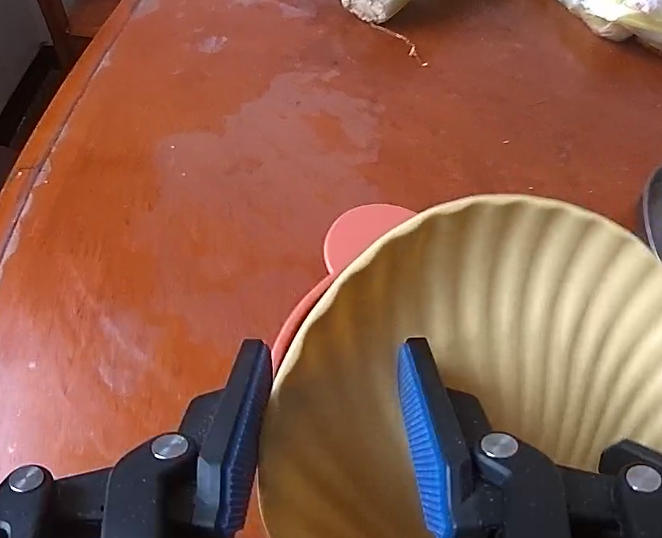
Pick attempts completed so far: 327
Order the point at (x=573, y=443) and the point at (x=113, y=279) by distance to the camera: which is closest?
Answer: The point at (x=573, y=443).
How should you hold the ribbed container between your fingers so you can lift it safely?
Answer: Close your fingers gently but firmly on its wall and keep it steady as you lift.
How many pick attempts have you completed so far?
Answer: I have completed 327 pick attempts so far.
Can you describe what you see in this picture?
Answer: Two black gripper fingers with blue ridged pads are on either side of the rim of a ribbed yellow bowl, with a red item beside it on a worn reddish-brown surface.
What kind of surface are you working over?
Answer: I'm working over a worn, reddish-brown tabletop with some faded patches.
